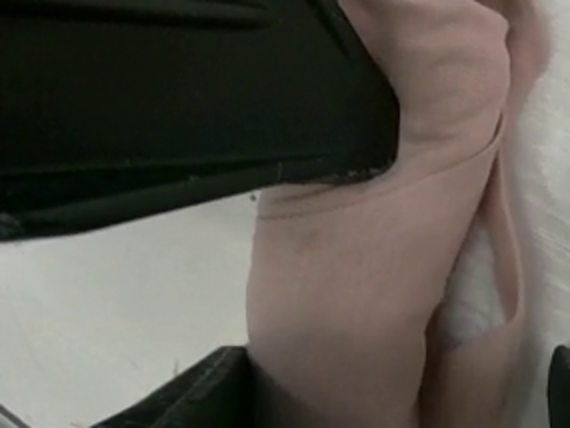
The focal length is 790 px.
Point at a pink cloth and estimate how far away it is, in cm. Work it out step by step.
Pixel: (377, 413)
Edge pixels: (255, 237), (520, 261)
Size in the image = sqrt((520 - 255)^2 + (261 - 237)^2) = 266 px
Real size: about 5.0 cm
Depth = focal length * real size / size in the image = 790 * 5.0 / 266 = 14.8 cm
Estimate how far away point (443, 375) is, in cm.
15.7
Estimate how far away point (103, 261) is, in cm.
19.5
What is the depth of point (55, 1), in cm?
8.2
